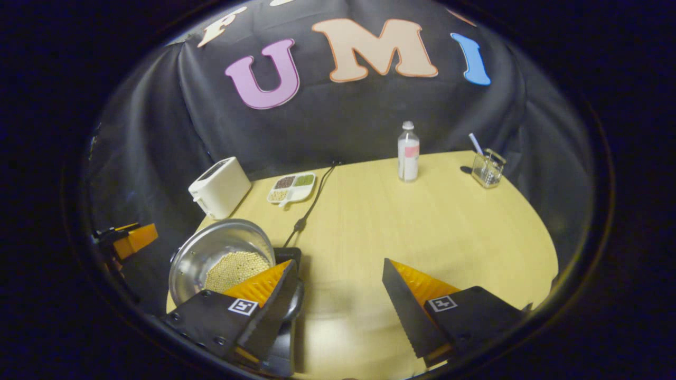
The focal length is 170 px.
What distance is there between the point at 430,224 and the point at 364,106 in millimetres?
453

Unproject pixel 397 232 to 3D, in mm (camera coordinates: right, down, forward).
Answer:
(133, 96, 355)

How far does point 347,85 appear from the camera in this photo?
0.437 m

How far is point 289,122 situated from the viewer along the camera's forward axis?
544 millimetres

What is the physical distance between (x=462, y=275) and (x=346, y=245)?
26.2cm

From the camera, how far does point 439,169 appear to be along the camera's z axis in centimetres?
52.3

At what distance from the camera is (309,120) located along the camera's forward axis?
0.537 metres

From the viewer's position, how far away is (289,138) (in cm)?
59.2

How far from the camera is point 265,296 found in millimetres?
73

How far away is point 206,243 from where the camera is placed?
0.275m

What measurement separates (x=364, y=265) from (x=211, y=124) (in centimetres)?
80.1

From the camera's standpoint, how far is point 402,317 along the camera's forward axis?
7.3 cm

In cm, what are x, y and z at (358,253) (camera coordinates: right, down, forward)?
(4.1, 13.9, 33.4)

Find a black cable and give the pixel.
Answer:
(311, 203)

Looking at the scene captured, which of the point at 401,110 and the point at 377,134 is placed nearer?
the point at 401,110

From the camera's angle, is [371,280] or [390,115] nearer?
[371,280]

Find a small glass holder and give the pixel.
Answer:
[487,169]

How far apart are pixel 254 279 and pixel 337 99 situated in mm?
571

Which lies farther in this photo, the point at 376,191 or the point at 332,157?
the point at 332,157

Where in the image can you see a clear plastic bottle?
(408, 152)

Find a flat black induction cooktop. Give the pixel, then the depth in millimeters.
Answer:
(288,254), 297 millimeters
